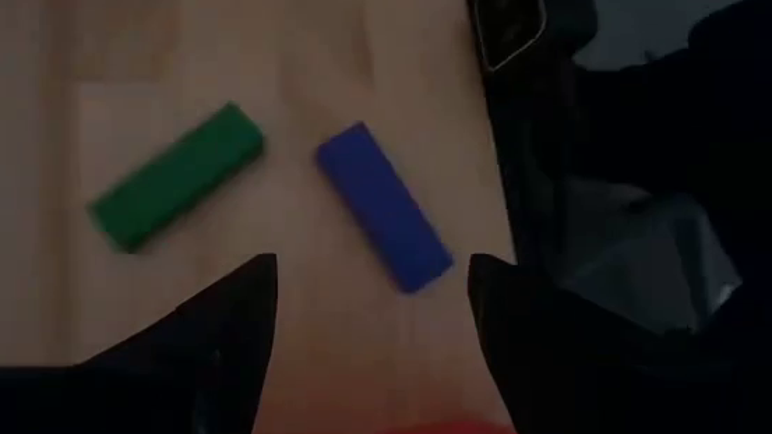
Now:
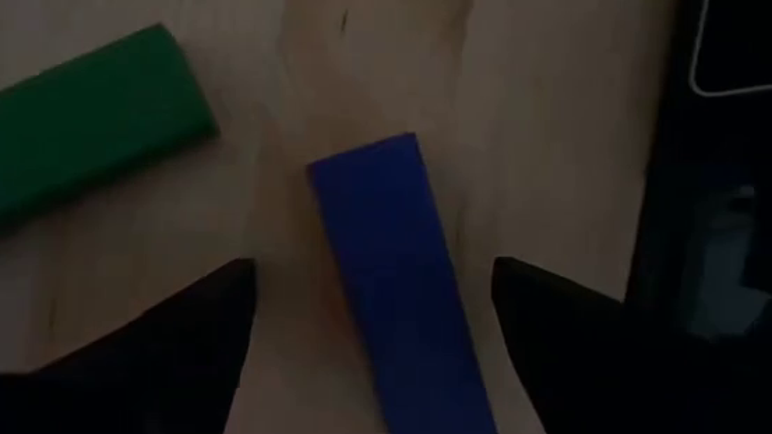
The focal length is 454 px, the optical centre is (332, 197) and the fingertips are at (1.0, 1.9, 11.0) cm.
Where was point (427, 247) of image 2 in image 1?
[383, 172]
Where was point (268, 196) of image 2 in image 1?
[295, 174]
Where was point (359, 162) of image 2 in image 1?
[337, 138]
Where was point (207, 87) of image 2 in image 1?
[258, 124]
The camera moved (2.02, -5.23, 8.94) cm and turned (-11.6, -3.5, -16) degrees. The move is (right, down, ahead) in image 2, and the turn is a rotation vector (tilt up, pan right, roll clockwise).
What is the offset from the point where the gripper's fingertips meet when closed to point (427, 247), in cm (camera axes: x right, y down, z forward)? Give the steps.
In image 1: (383, 172)
Lens distortion: small
Without the rotation = (383, 172) rotated by (11.6, 3.5, 16) degrees = (431, 98)
Parallax in y = 98 - 247 = -149 px
Pixels from centre = 98 - 197 = -99 px
Depth = (focal length * move down - pixels from centre * move ahead) / parallax = (454 * (-5.23) - (-99) * 8.94) / (-149) = (-2374.42 - (-885.06)) / (-149) = -1489.36 / (-149) = 10.0 cm
Right of the camera = (x - centre x) * depth / focal length = (427 - 332) * 10.0 / 454 = 2.1 cm
Down from the camera = (y - centre y) * depth / focal length = (247 - 197) * 10.0 / 454 = 1.1 cm
From the fingertips = (right, down, depth) - fingertips = (2.1, 1.1, 10.0) - (1.0, 1.9, 11.0) = (1.1, -0.8, -1.0) cm
Would closing now pinch that exact spot? maybe
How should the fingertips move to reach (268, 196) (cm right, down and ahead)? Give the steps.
In image 1: (295, 174)
Lens distortion: small
Without the rotation = (295, 174) rotated by (11.6, 3.5, 16) degrees = (343, 75)
Parallax in y = 75 - 196 = -121 px
Pixels from centre = 75 - 197 = -122 px
Depth = (focal length * move down - pixels from centre * move ahead) / parallax = (454 * (-5.23) - (-122) * 8.94) / (-121) = (-2374.42 - (-1090.68)) / (-121) = -1283.74 / (-121) = 10.6 cm
Right of the camera = (x - centre x) * depth / focal length = (268 - 332) * 10.6 / 454 = -1.5 cm
Down from the camera = (y - centre y) * depth / focal length = (196 - 197) * 10.6 / 454 = 0.0 cm
From the fingertips = (right, down, depth) - fingertips = (-1.5, 0.0, 10.6) - (1.0, 1.9, 11.0) = (-2.5, -1.9, -0.4) cm
Would closing now pinch that exact spot? no
